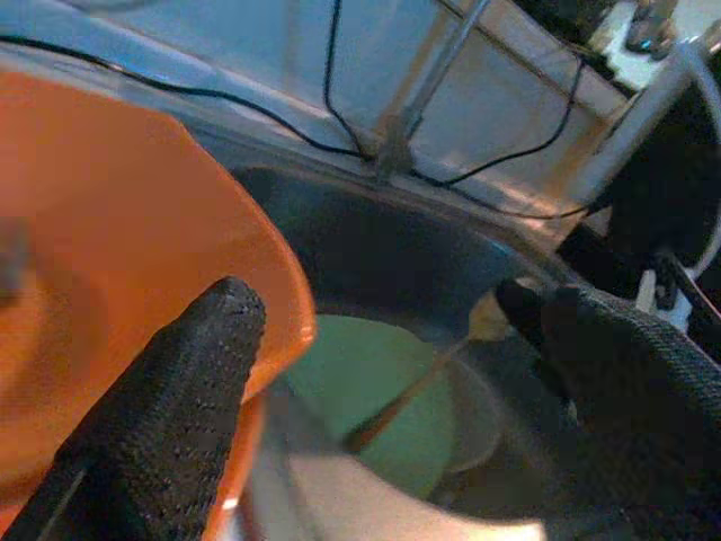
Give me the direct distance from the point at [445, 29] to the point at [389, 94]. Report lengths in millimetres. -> 95
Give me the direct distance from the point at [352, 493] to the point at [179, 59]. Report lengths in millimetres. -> 421
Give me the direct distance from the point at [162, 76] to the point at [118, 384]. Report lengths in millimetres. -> 442
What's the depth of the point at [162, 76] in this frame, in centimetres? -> 43
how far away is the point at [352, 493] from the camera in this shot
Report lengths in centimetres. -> 19
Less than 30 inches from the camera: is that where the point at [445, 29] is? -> Yes.
